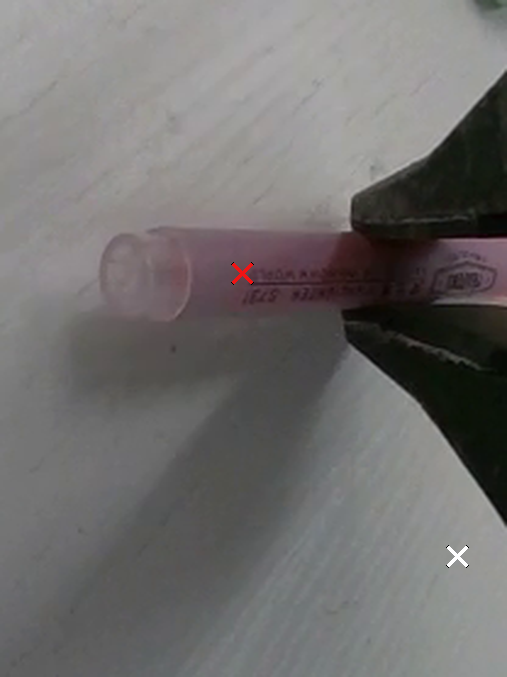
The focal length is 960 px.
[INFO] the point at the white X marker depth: 17 centimetres
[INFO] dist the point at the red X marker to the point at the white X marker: 7 centimetres
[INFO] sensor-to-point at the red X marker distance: 13 centimetres
